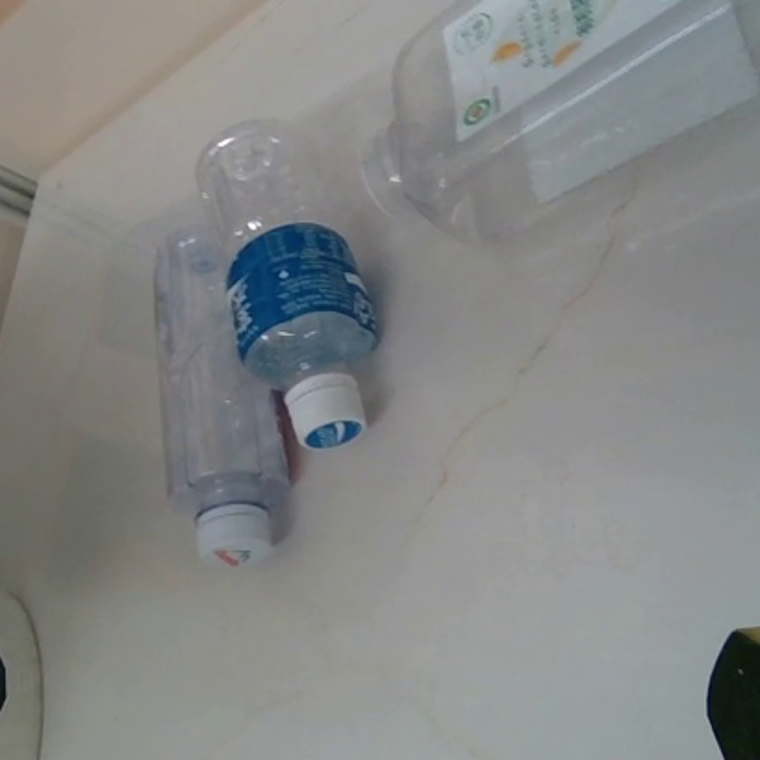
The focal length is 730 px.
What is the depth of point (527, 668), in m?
0.240
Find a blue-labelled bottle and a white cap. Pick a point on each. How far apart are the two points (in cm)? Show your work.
Blue-labelled bottle: at (304, 319), depth ≈ 29.9 cm
White cap: at (325, 406), depth ≈ 29.6 cm
Gap in the image plane ≈ 3.7 cm
Depth gap = 29.9 - 29.6 = 0.3 cm
Total distance = √(gap in the image plane² + depth gap²) = √(3.7² + 0.3²) = 3.7 cm
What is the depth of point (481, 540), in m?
0.266
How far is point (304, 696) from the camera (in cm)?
30.4
